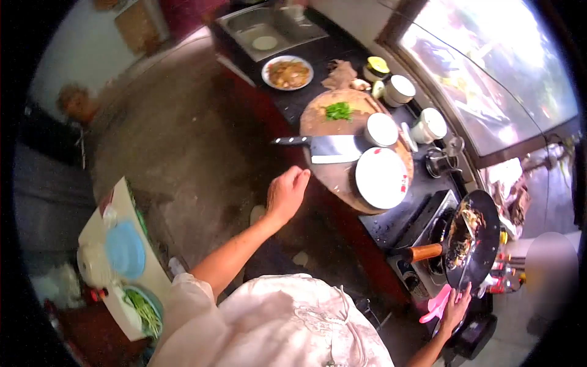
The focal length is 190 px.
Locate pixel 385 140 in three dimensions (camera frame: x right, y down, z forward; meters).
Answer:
(0.247, -0.121, 0.498)

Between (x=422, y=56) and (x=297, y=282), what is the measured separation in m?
1.030

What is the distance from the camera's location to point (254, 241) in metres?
0.332

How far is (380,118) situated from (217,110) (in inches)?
45.48

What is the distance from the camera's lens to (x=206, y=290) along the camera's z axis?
231mm

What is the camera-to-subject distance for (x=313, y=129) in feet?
1.766

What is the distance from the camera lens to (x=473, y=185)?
0.546 meters

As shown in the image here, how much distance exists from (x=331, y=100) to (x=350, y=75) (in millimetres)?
210

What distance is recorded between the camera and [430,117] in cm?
53.5

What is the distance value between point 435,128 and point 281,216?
616 mm

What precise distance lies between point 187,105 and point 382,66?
1411 millimetres

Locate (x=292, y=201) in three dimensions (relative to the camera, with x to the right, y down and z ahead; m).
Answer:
(-0.015, 0.038, 0.361)

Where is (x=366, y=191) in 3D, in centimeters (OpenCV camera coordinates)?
(18.3, 2.6, 49.5)

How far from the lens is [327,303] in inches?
12.72

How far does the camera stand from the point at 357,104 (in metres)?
0.563

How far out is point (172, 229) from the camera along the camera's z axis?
102.5 cm

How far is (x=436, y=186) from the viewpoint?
2.056 ft
